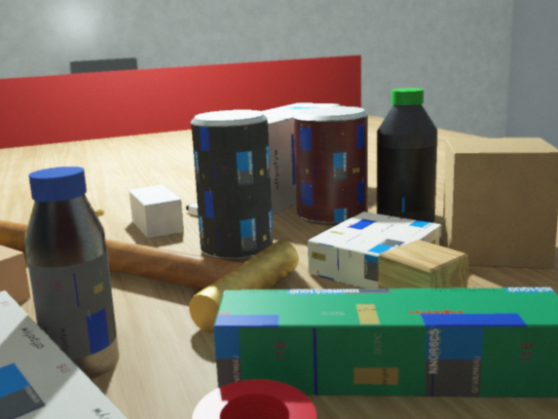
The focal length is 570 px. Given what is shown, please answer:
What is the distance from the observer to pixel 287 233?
1.827 ft

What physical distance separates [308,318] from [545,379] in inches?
4.76

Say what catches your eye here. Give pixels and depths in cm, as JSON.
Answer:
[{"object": "box", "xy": [502, 201], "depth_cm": 44.8}, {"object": "can", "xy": [233, 183], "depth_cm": 46.7}]

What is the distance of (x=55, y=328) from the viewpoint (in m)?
0.31

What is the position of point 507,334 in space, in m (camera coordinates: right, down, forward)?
(0.112, 0.061, 0.292)

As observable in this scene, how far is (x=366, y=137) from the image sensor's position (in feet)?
1.86

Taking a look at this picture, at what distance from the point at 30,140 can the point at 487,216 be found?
949 millimetres

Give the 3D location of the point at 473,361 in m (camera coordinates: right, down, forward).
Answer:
(0.097, 0.076, 0.297)

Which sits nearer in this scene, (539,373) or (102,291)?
(539,373)

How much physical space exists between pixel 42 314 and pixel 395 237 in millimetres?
264

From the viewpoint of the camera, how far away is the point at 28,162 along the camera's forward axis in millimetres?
958

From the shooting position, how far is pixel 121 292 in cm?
43.6

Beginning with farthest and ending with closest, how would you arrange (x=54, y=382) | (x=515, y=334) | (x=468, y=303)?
(x=468, y=303), (x=515, y=334), (x=54, y=382)

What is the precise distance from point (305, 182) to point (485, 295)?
27.4 centimetres

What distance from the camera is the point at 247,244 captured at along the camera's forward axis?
0.48 m

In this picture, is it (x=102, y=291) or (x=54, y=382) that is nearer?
(x=54, y=382)

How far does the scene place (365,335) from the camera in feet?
0.97

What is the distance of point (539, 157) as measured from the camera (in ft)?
1.42
